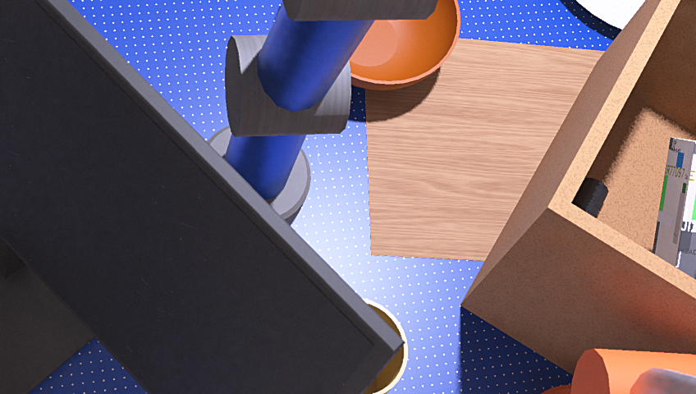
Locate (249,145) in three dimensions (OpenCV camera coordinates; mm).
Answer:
(-76, -40, 1026)

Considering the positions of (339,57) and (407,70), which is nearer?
(339,57)

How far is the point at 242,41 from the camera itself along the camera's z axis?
3.128 feet

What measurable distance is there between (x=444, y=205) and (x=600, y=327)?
0.20 metres

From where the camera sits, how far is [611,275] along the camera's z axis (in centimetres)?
98.2

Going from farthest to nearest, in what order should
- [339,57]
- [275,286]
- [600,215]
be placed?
[600,215] > [339,57] > [275,286]

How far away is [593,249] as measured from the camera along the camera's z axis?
0.97m

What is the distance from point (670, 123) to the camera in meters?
1.27

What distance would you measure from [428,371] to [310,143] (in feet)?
0.75

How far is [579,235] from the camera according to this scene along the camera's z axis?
0.96 meters

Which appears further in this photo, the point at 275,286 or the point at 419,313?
the point at 419,313

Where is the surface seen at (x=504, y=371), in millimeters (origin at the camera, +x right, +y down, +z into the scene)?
(135, 150, 1134)

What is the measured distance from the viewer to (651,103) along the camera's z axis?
4.164 feet

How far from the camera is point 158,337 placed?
81.2 cm

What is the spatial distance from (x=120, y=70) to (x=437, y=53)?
64.9cm

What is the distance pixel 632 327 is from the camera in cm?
102.7

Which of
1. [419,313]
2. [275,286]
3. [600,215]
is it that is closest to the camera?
[275,286]

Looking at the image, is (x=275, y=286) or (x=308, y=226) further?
(x=308, y=226)

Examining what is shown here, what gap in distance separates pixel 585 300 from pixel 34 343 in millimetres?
436

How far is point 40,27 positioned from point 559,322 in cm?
58.8

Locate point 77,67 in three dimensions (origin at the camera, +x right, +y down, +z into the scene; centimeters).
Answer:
(-12.8, -6.1, 62.2)

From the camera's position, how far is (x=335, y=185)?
117.0cm

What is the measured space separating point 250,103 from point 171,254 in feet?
0.87
